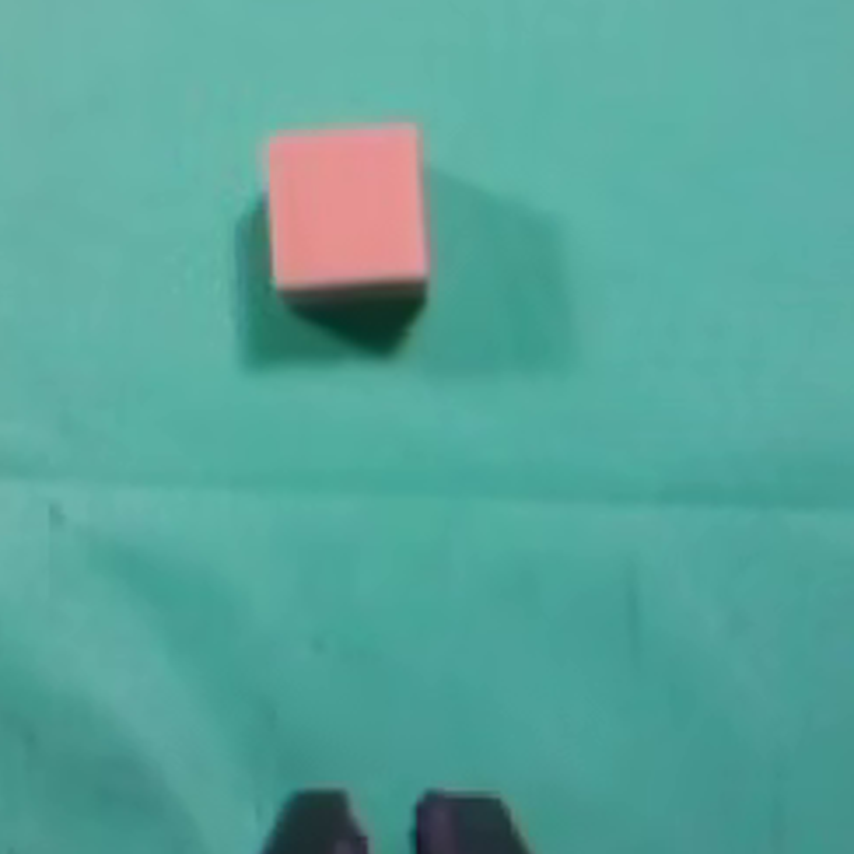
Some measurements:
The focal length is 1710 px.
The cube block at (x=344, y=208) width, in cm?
3 cm
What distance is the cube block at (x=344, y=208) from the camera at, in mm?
338 mm
